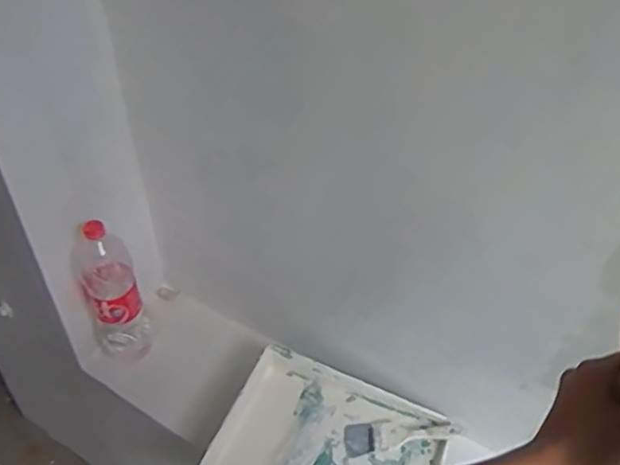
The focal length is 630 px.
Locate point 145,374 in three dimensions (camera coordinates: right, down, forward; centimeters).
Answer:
(-30.4, 26.3, 116.5)

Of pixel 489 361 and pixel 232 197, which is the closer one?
pixel 489 361

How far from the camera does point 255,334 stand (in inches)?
43.70

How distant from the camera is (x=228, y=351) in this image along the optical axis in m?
1.12

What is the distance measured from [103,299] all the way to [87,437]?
70.2 cm

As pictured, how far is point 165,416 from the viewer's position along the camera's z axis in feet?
3.65

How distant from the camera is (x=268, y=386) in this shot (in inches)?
43.31

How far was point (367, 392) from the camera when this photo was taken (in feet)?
3.60

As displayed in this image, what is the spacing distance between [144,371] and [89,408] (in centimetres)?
53.7

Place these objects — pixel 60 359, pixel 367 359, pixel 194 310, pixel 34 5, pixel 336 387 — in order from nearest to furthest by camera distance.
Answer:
pixel 34 5 → pixel 367 359 → pixel 336 387 → pixel 194 310 → pixel 60 359

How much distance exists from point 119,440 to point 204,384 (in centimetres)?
59.6

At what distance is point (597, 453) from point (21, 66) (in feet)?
2.73

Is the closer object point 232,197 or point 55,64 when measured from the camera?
point 55,64

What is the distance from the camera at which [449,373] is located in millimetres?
897

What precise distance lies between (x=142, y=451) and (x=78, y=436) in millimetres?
198

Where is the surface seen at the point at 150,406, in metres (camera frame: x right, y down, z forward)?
(-0.287, 0.313, 1.134)

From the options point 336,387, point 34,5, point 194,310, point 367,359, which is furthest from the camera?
point 194,310

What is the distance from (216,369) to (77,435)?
706mm

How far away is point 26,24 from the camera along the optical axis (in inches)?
33.02

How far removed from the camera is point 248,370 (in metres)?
1.09

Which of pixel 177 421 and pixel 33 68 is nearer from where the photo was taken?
pixel 33 68

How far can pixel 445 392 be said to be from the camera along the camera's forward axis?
0.92m

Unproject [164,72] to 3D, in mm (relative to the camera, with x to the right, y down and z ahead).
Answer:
(-227, -249, 982)
